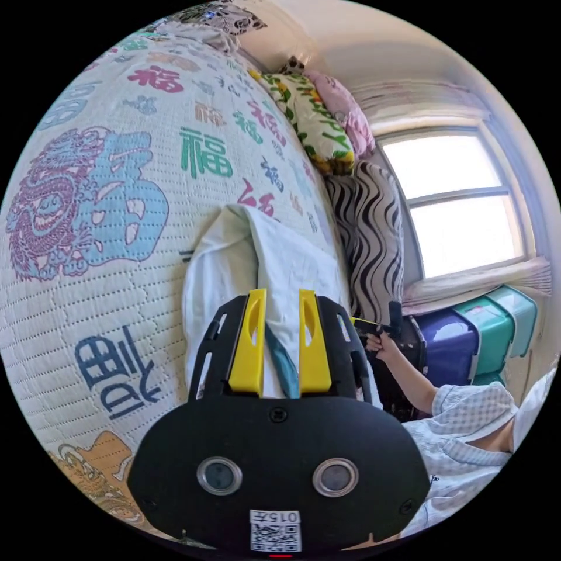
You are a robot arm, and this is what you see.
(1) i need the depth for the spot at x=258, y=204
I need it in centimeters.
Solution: 32.7
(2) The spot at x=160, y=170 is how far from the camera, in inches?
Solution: 6.0
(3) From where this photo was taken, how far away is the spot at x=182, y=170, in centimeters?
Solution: 18.2
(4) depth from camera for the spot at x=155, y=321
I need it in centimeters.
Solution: 14.0
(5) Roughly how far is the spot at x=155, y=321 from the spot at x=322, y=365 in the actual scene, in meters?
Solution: 0.170
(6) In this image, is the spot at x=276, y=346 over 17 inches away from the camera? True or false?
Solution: False
